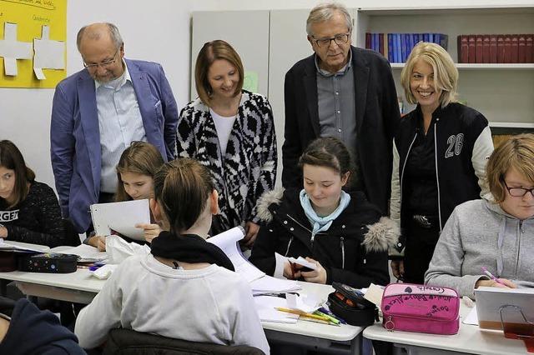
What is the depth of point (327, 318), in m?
2.247
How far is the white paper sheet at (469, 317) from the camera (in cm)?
227.0
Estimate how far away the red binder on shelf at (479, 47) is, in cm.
532.8
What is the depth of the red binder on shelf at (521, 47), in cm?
520.7
